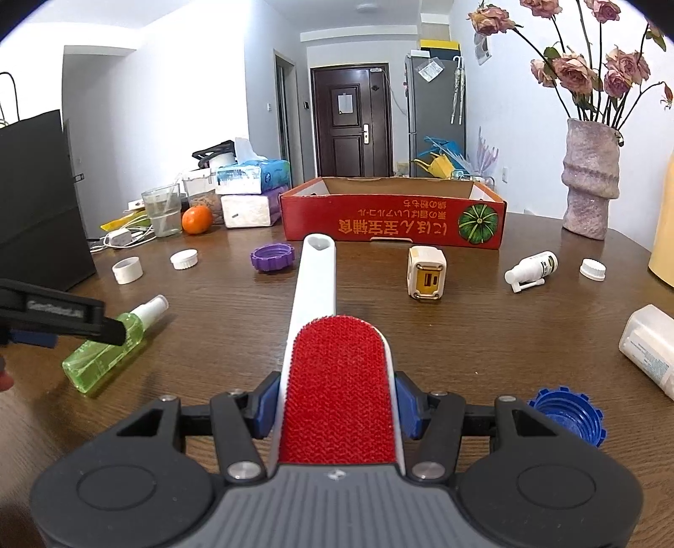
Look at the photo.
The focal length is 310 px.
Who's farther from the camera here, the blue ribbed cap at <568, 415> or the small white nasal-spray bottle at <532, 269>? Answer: I think the small white nasal-spray bottle.
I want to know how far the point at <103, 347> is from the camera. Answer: Close to 0.21 m.
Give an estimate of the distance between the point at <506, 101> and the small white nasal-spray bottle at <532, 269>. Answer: I get 1.80 m.
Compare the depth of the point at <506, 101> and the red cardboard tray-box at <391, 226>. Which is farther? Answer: the point at <506, 101>
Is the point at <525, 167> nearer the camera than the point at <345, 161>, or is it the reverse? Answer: The point at <525, 167> is the nearer one.
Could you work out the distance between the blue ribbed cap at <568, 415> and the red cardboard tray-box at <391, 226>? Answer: Looks like 0.34 m.
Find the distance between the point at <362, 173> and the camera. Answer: Roughly 4.55 m.
